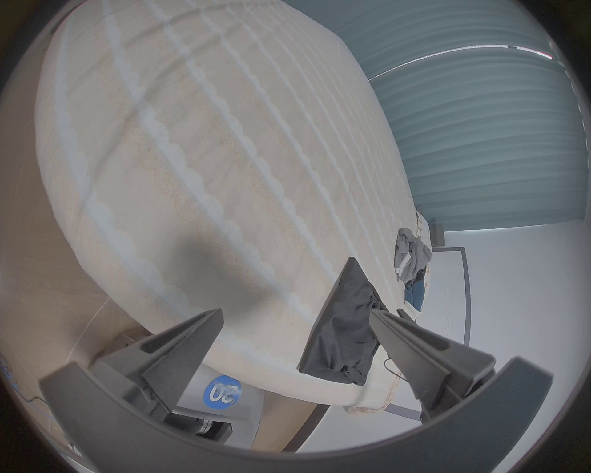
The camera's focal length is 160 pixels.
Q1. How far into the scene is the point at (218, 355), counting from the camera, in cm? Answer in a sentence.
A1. Measured from the camera, the point at (218, 355) is 12.7 centimeters away.

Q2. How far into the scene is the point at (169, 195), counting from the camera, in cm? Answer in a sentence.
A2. Measured from the camera, the point at (169, 195) is 10.7 centimeters away.

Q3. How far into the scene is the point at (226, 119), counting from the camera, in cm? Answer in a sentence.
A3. Measured from the camera, the point at (226, 119) is 14.2 centimeters away.

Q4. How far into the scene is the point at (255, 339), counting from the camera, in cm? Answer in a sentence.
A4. Measured from the camera, the point at (255, 339) is 15.2 centimeters away.

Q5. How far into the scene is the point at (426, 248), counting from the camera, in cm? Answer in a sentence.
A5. Measured from the camera, the point at (426, 248) is 56.1 centimeters away.

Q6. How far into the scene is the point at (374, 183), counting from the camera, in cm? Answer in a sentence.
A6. Measured from the camera, the point at (374, 183) is 42.5 centimeters away.

